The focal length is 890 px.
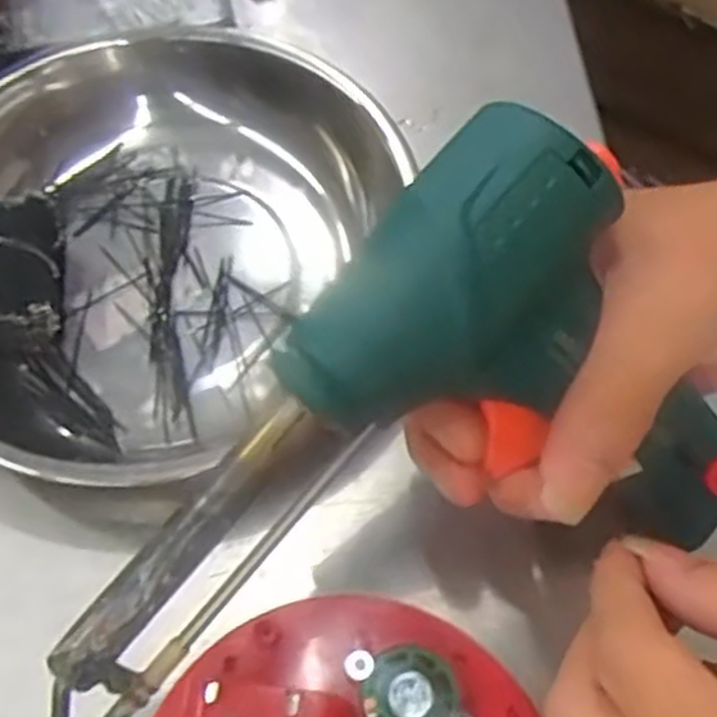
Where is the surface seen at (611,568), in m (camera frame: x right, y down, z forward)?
(0.061, 0.051, 0.217)

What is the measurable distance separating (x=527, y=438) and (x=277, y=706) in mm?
104

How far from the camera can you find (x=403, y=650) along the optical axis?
26.8 centimetres

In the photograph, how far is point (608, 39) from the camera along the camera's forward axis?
3.366 feet

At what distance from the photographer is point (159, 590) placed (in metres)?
0.20

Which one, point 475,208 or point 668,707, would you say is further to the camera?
point 475,208

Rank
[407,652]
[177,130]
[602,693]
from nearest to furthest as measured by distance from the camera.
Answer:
[602,693]
[407,652]
[177,130]

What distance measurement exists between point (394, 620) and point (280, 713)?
0.155ft

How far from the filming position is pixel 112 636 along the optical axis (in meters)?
0.20

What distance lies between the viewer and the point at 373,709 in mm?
259

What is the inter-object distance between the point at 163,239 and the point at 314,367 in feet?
0.54

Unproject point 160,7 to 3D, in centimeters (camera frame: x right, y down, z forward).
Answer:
(-9.0, -15.9, 40.7)

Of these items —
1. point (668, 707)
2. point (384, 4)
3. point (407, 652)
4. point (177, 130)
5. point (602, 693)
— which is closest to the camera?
point (668, 707)

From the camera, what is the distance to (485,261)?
207 millimetres

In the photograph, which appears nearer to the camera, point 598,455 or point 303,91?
point 598,455

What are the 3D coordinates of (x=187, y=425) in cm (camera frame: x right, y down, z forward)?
(-6.0, 2.4, 31.4)

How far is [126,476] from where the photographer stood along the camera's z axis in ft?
0.89

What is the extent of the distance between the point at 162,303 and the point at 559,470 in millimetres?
173

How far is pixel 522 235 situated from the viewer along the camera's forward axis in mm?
208

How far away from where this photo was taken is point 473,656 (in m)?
0.27

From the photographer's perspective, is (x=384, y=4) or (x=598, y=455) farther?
(x=384, y=4)

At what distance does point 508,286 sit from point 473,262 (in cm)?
1.1

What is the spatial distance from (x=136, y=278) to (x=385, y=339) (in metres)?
0.16
